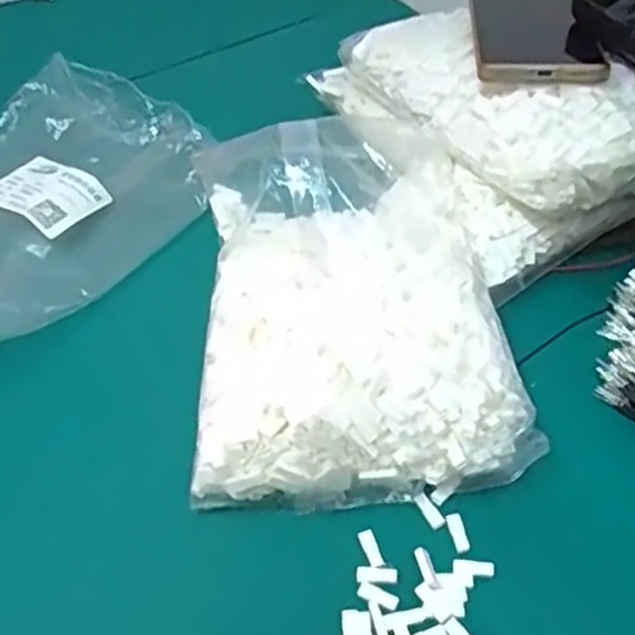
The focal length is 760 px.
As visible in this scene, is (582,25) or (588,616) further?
(582,25)

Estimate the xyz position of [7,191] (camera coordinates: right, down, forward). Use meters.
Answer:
(-0.219, -0.089, 0.547)

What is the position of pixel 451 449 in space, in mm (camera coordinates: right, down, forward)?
(68, 67, 382)

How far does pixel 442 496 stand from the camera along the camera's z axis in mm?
391

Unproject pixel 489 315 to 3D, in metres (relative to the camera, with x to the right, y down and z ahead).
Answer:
(0.095, -0.001, 0.414)

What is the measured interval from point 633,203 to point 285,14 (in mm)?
592

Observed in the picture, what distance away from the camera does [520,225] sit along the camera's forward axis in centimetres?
47.5

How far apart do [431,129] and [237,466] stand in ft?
0.831

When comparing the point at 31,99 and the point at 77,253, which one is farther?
the point at 31,99

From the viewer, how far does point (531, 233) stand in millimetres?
473

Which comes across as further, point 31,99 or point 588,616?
point 31,99

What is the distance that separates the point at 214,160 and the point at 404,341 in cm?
17.5

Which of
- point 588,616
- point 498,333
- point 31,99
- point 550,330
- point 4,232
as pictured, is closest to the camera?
point 588,616

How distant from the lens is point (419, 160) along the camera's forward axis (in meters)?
0.493

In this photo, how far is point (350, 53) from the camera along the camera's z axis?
1.849 ft

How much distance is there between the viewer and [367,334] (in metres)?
0.393

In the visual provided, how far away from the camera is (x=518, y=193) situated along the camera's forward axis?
1.480 feet

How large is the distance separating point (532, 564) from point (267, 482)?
0.453 ft

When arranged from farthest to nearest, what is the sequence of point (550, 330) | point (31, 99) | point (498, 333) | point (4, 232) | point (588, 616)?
point (31, 99), point (4, 232), point (550, 330), point (498, 333), point (588, 616)

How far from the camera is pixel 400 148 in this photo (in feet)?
1.597

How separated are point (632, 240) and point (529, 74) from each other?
0.133 m

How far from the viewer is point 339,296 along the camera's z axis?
1.341 ft

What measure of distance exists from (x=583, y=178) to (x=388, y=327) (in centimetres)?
14.7
